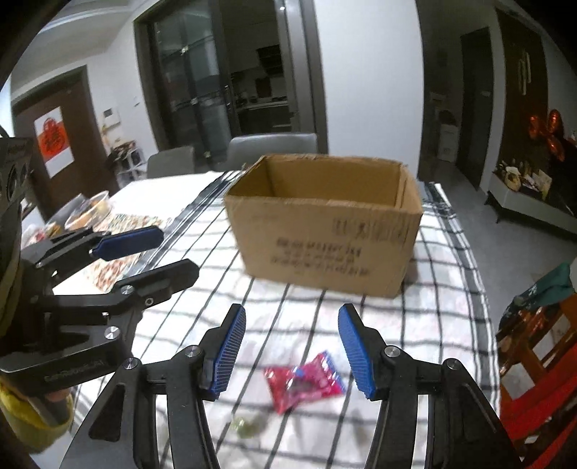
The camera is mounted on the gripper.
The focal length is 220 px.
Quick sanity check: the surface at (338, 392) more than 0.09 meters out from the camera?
yep
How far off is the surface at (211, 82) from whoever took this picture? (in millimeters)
Roughly 1271 millimeters.
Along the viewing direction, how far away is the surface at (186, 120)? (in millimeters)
Around 1551 millimeters.
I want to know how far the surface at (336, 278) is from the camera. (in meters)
0.296 meters from the camera.
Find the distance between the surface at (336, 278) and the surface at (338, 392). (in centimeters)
I'd say 14.9 centimeters.
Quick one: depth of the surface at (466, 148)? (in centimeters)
Roughly 211.5 centimeters.
